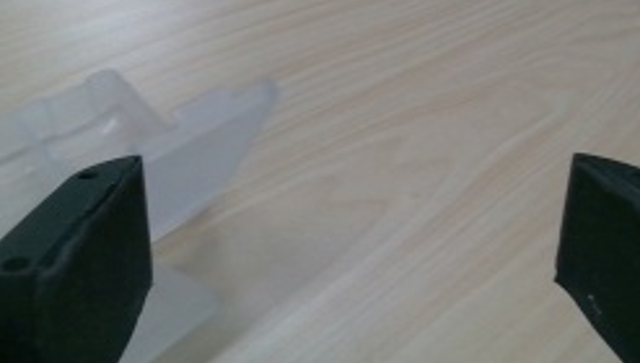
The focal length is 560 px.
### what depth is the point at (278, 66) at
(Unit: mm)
275mm.

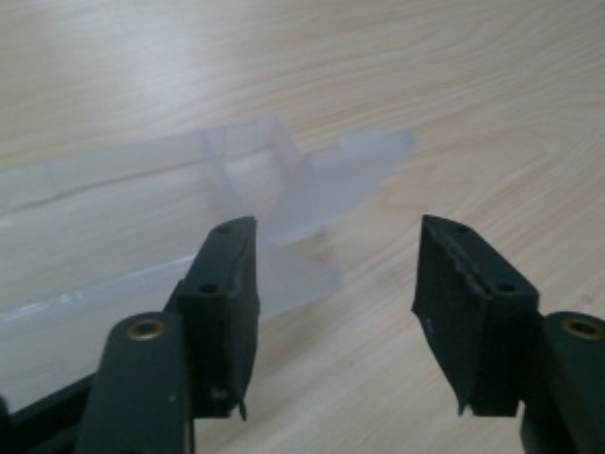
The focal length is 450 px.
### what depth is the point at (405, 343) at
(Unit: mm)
201mm.

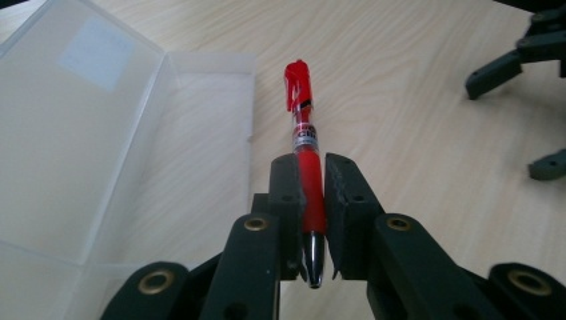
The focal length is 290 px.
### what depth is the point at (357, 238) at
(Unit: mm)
77mm.

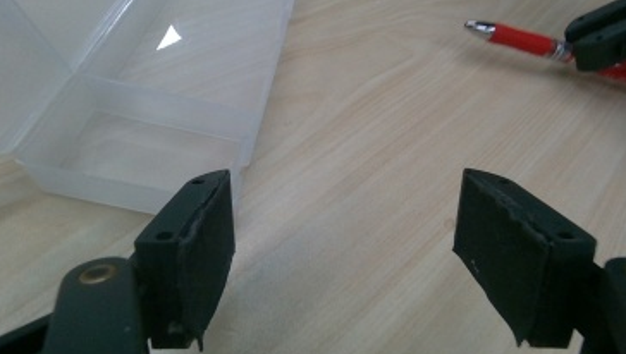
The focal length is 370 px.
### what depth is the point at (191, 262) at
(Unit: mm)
72mm.

